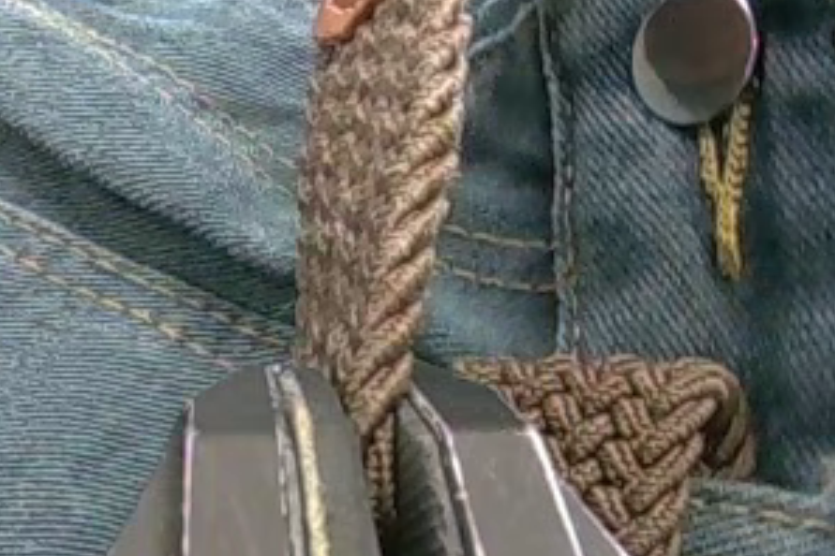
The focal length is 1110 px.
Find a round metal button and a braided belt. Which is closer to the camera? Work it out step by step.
Round metal button: pixel (695, 51), depth ≈ 12.8 cm
Braided belt: pixel (383, 139), depth ≈ 9.1 cm
Depths: 9.1 < 12.8
Answer: braided belt
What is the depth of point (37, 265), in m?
0.156
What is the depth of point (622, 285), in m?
0.131
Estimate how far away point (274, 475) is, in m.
0.072
